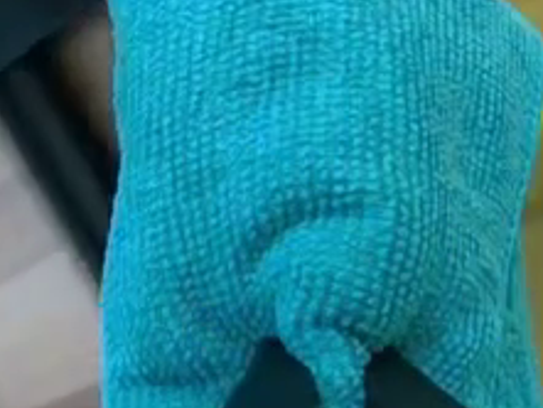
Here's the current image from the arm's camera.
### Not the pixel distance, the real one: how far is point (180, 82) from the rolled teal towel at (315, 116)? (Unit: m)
I'd say 0.02 m.

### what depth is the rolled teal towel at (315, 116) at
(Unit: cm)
Looks like 11 cm.

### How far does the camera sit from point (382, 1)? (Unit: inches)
Point (382, 1) sits about 4 in away.

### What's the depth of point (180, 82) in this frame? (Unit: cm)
11 cm.

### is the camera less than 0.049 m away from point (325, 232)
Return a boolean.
false

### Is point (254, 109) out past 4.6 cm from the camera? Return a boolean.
true

